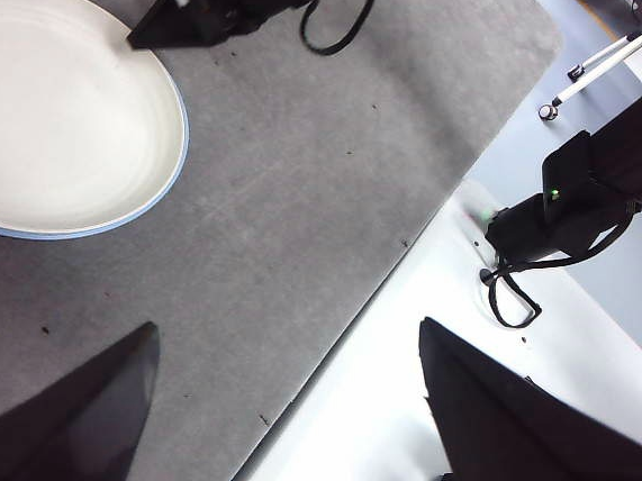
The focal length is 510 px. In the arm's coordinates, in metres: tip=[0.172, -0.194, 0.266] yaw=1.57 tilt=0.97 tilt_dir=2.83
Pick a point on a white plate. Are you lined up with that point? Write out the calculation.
White plate: at (55, 127)
Where the gripper would land, going straight down: (130, 451)
Offset right in the picture ≈ -0.089 m
Offset up in the picture ≈ 0.200 m
Picture right, in the arm's axes = (cos(yaw), sin(yaw)) = (cos(1.57), sin(1.57)) = (0.001, 1.000)
Picture up, in the arm's axes = (-sin(yaw), cos(yaw)) = (-1.000, 0.001)
Move = offset right × picture right + offset up × picture up = -0.089 × (0.001, 1.000) + 0.200 × (-1.000, 0.001) = (-0.200, -0.089) m
Target = tip + move = (0.172, -0.194) + (-0.200, -0.089) = (-0.028, -0.283) m
Length of the move = √((-0.200)² + (-0.089)²) = 0.219 m
Lined up (within 0.02 m)? 0.219 ≥ 0.02, so no
